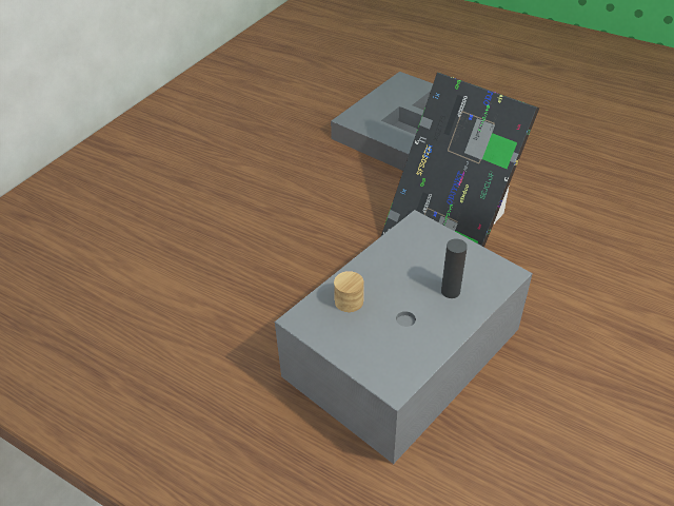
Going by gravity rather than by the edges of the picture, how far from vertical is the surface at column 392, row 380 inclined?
90°
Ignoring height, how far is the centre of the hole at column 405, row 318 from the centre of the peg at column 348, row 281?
46mm
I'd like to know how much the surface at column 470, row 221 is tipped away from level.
60°
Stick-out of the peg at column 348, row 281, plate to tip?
22mm
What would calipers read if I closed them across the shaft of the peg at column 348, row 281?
22mm
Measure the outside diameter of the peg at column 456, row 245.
15mm
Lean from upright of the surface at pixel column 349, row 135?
1°
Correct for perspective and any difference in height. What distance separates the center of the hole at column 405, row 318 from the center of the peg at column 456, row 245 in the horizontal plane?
46mm
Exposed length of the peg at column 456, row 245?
49mm
